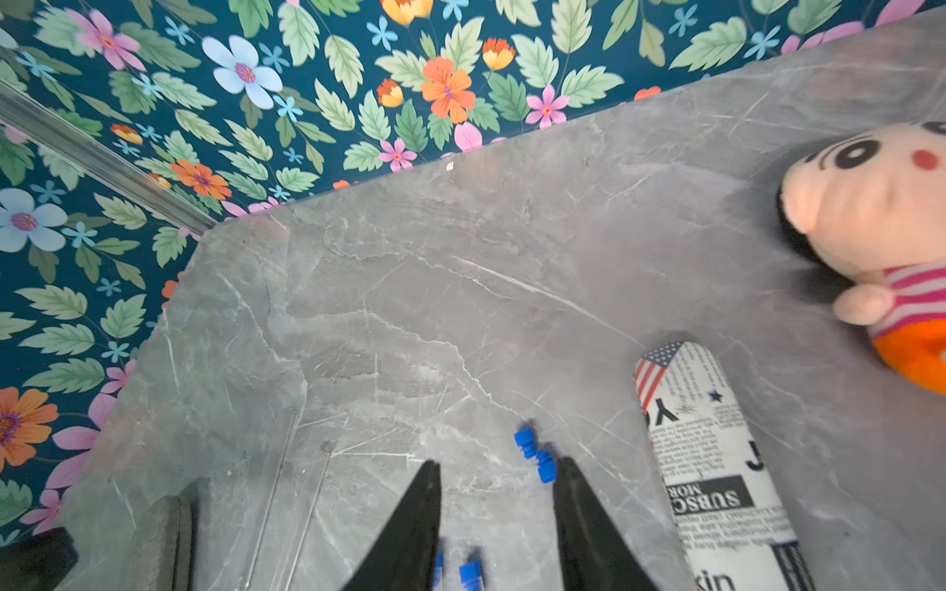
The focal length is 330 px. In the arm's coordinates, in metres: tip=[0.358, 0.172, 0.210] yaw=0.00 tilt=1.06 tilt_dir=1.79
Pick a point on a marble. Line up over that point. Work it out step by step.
Marble: at (448, 302)
Spot straight below the gripper: (582, 498)
Error right in the picture ≈ -0.124 m
Error up in the picture ≈ 0.181 m
Picture right, in the arm's axes = (cos(yaw), sin(yaw)) = (cos(0.00), sin(0.00)) = (1.000, 0.000)
Picture up, in the arm's axes = (-sin(yaw), cos(yaw)) = (0.000, 1.000)
Move = error right × picture right + error up × picture up = -0.124 × (1.000, 0.000) + 0.181 × (0.000, 1.000) = (-0.124, 0.181) m
Goal = tip + move = (0.358, 0.172) + (-0.124, 0.181) = (0.234, 0.353) m
Distance to move = √((-0.124)² + 0.181²) = 0.219 m
Lined up already (within 0.02 m)? 0.219 ≥ 0.02, so no
